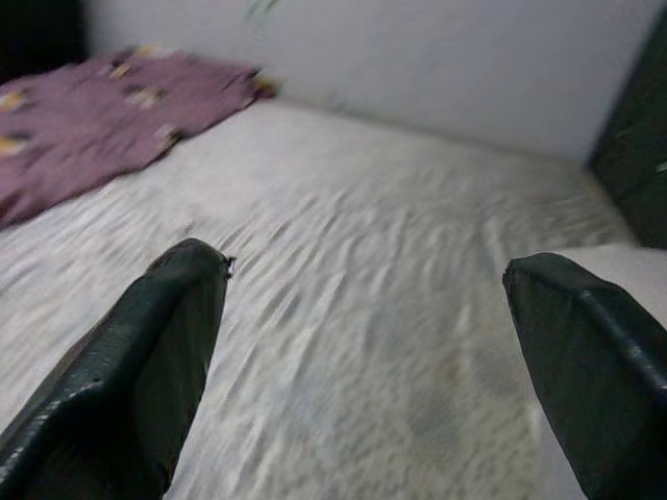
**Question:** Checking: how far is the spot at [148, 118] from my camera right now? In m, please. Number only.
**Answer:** 1.160

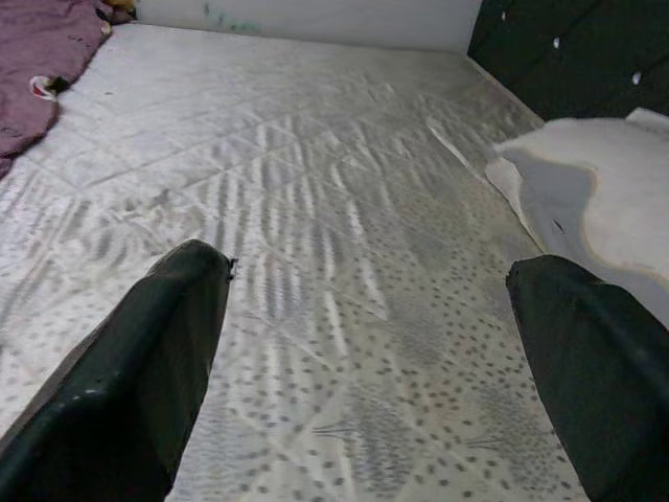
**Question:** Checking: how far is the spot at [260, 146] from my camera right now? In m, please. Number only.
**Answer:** 0.805

